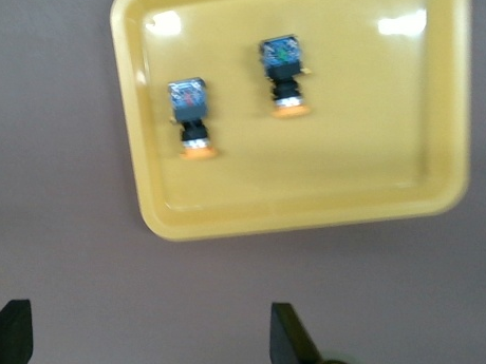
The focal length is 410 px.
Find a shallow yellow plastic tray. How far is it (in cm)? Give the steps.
Position in the image: (444, 76)
Edge pixels: (125, 116), (469, 70)
Size in the image = √((469 - 125)² + (116 - 70)²) = 347 px
Real size ≈ 34.0 cm
Depth = focal length · real size / size in the image = 410 · 34.0 / 347 = 40.2 cm
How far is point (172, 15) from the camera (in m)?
0.42
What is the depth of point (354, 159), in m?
0.44
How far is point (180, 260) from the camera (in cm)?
47.6
